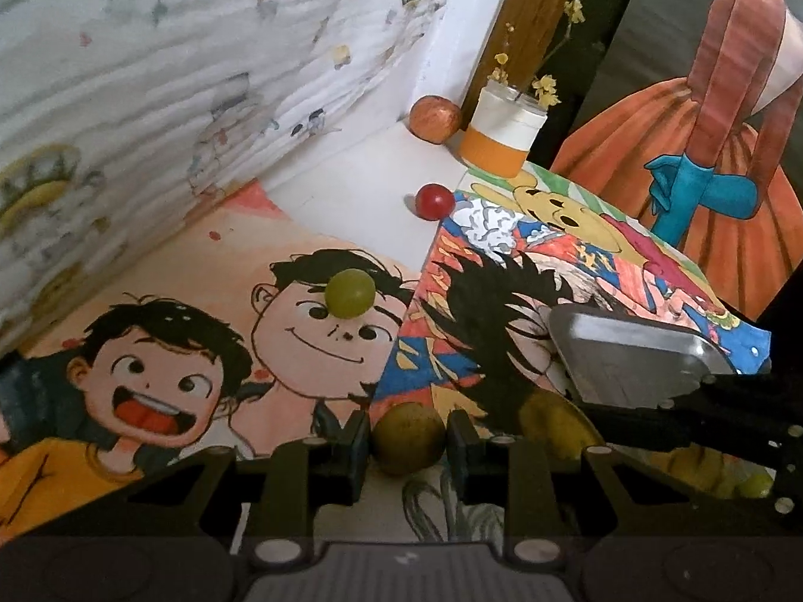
**With the gripper opened to 0.02m, will the red cherry-like fruit @ (434, 202) fit between the fingers?**
no

**Which one's nearer, the red cherry-like fruit @ (434, 202) or the small round brown fruit @ (408, 436)?**
small round brown fruit

